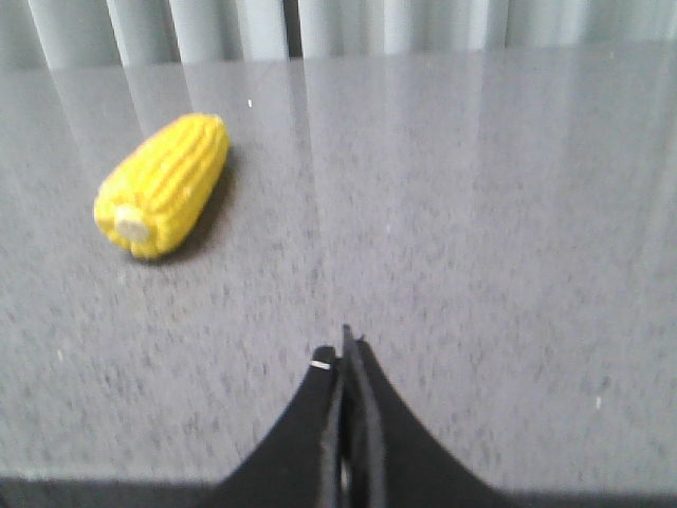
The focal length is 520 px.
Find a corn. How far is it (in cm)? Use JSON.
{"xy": [151, 200], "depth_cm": 27.4}
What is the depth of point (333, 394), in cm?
9.0
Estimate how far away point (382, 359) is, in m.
0.219
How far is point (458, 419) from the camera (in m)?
0.191
